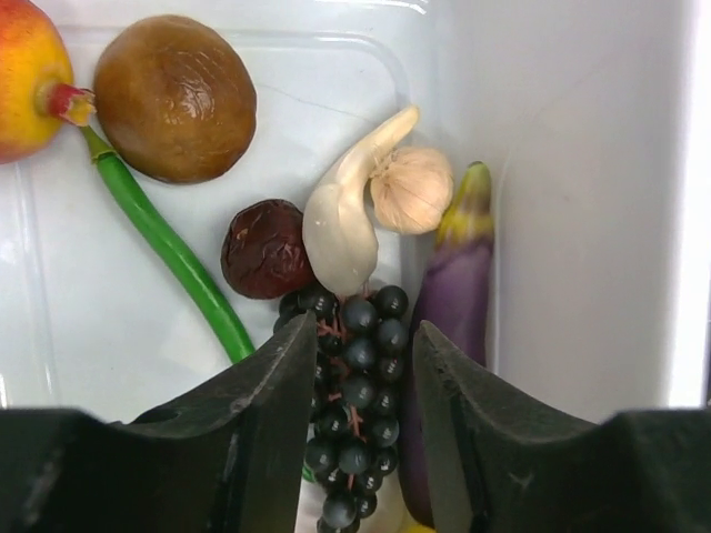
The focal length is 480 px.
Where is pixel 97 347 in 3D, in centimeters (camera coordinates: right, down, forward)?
(-13.7, 4.3, 25.6)

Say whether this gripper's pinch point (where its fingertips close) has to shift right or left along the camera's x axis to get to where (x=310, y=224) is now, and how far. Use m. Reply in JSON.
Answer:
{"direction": "left", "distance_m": 0.022}

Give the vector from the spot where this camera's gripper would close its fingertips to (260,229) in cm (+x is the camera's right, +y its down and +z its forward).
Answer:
(-4.6, -3.7, 7.4)

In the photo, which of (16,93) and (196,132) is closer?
(16,93)

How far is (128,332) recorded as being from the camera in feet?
0.85

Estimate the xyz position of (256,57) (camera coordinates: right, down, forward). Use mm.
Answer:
(-51, -108, 249)

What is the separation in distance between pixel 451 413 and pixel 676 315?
107 mm

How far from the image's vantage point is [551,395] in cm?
20.6

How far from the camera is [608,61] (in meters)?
0.16

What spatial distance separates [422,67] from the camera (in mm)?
261

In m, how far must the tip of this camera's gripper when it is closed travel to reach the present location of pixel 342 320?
0.10

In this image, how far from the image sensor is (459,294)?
240 mm

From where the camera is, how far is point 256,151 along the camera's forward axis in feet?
0.84

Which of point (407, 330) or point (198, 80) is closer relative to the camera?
point (198, 80)

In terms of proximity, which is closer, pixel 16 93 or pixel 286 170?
pixel 16 93

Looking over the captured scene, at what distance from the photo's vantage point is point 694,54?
0.13m

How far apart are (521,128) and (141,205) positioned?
18.4 centimetres

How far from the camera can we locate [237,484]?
6.8cm

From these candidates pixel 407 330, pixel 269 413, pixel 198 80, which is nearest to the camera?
pixel 269 413

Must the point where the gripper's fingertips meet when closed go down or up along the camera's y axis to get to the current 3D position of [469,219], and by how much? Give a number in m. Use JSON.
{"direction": "up", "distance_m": 0.043}

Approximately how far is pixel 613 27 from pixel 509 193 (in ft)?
0.28

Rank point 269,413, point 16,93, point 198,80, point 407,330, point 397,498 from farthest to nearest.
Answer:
1. point 397,498
2. point 407,330
3. point 198,80
4. point 16,93
5. point 269,413

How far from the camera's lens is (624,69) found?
152 mm

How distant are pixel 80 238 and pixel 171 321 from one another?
0.06 metres

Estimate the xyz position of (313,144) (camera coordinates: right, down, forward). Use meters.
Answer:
(-0.022, -0.065, 0.259)

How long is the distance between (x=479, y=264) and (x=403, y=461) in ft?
0.38

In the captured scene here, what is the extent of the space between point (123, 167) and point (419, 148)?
0.15 meters
